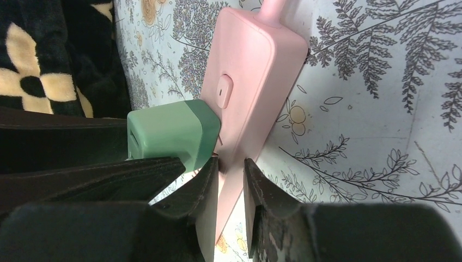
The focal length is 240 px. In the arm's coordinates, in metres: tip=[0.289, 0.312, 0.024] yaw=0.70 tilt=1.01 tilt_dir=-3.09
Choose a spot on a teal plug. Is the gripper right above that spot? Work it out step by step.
Teal plug: pixel (174, 129)
Spot straight below the gripper: (231, 162)
Gap right in the picture ≈ 0.000 m
Gap up in the picture ≈ 0.029 m
Picture right, in the arm's axes = (cos(yaw), sin(yaw)) = (cos(0.70), sin(0.70)) = (0.765, 0.644)
Picture up, in the arm's axes = (-sin(yaw), cos(yaw)) = (-0.644, 0.765)
Move = gap right × picture right + gap up × picture up = 0.000 × (0.765, 0.644) + 0.029 × (-0.644, 0.765) = (-0.019, 0.022) m
Target = tip + move = (0.289, 0.312) + (-0.019, 0.022) = (0.270, 0.334) m
Length of the move = √((-0.019)² + 0.022²) = 0.029 m
Lined up (within 0.02 m)? 0.029 ≥ 0.02, so no
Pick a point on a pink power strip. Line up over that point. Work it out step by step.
Pink power strip: pixel (257, 55)
Spot straight below the gripper: (231, 162)
Gap right in the picture ≈ 0.029 m
Gap up in the picture ≈ 0.065 m
Picture right, in the arm's axes = (cos(yaw), sin(yaw)) = (cos(0.70), sin(0.70)) = (0.765, 0.644)
Picture up, in the arm's axes = (-sin(yaw), cos(yaw)) = (-0.644, 0.765)
Move = gap right × picture right + gap up × picture up = 0.029 × (0.765, 0.644) + 0.065 × (-0.644, 0.765) = (-0.020, 0.068) m
Target = tip + move = (0.289, 0.312) + (-0.020, 0.068) = (0.269, 0.380) m
Length of the move = √((-0.020)² + 0.068²) = 0.071 m
Already lined up (within 0.02 m)? 0.071 ≥ 0.02, so no
